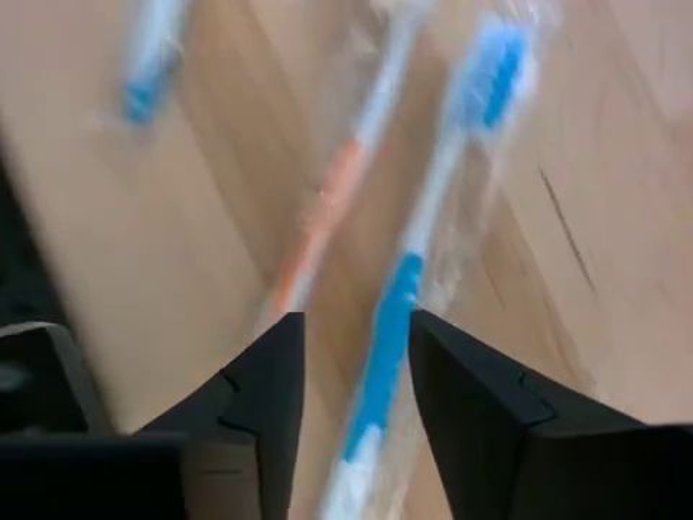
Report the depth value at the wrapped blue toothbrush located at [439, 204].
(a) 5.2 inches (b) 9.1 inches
(a) 5.2 inches

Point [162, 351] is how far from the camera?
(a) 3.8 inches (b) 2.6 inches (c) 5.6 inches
(c) 5.6 inches

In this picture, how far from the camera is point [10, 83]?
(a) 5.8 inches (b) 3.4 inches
(a) 5.8 inches

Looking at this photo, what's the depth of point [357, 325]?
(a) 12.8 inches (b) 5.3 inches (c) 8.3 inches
(b) 5.3 inches

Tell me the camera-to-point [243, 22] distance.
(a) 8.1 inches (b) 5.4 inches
(b) 5.4 inches

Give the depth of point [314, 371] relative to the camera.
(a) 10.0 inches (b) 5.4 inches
(b) 5.4 inches

